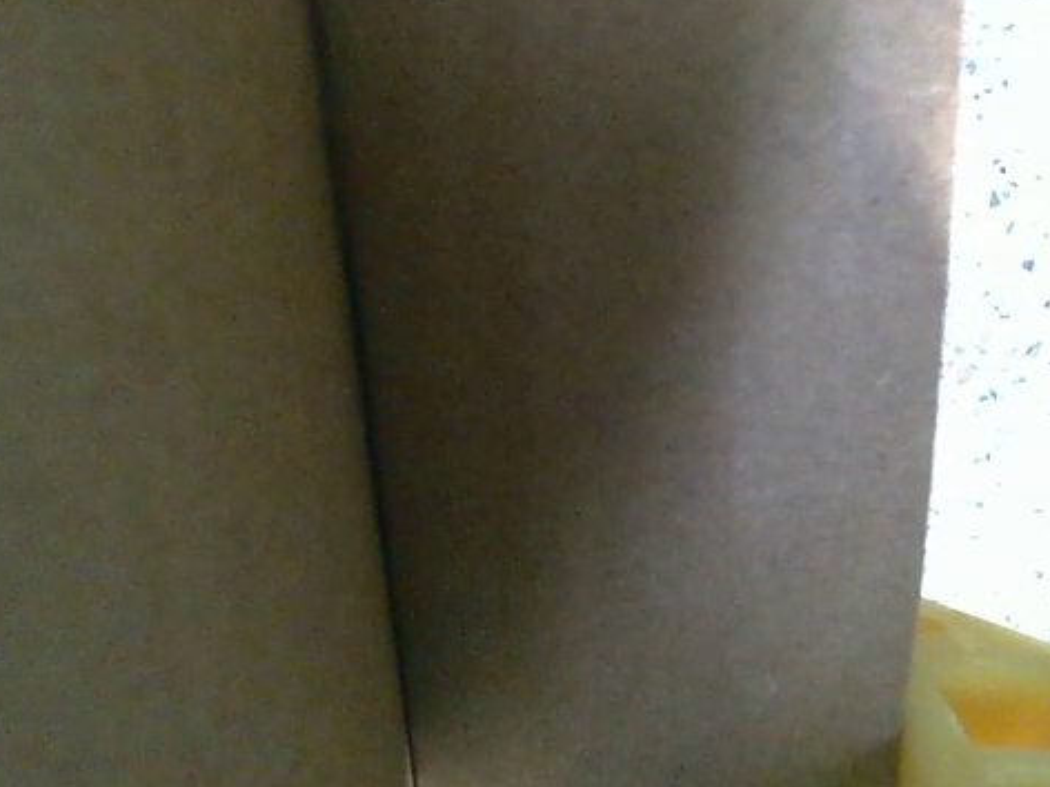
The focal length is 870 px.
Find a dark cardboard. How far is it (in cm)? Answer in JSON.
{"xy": [639, 16], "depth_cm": 4.9}
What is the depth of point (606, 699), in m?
0.060
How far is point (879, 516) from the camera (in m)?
0.056
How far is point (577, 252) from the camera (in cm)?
5.3
